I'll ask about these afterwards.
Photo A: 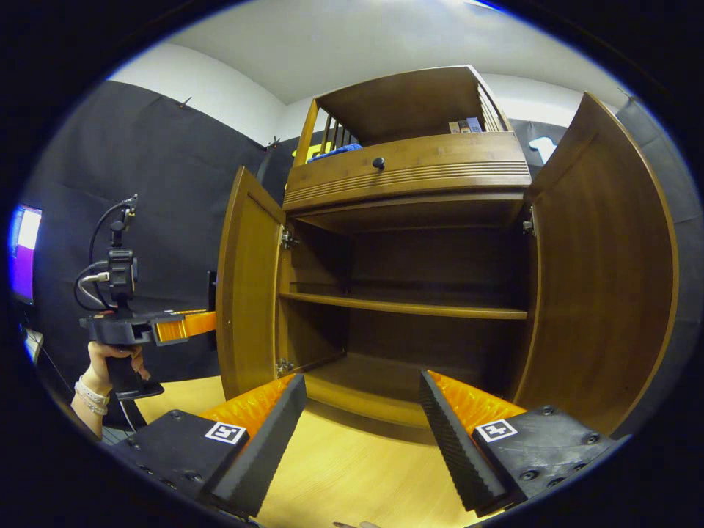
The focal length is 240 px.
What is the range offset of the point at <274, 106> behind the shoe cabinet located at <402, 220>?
about 1.055 metres
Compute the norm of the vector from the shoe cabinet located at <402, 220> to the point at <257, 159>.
about 1.095 metres
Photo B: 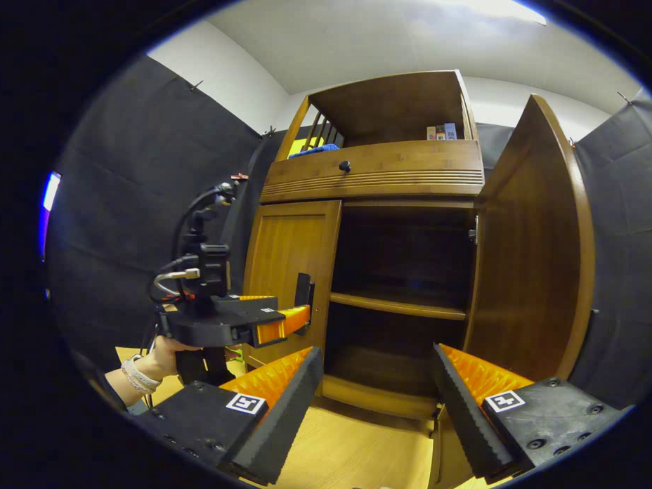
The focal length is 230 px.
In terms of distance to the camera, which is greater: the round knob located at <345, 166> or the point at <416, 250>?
the point at <416, 250>
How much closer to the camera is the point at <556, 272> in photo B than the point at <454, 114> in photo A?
0.558 metres
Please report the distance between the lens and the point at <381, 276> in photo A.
about 0.739 metres
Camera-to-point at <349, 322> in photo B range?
about 0.750 metres
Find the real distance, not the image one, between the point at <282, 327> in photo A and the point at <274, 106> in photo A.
about 2.193 metres
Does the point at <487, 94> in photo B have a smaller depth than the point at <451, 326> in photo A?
no
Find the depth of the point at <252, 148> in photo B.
about 1.274 metres
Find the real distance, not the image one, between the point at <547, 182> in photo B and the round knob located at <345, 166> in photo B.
about 0.409 metres
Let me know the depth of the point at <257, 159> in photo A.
about 1.189 metres
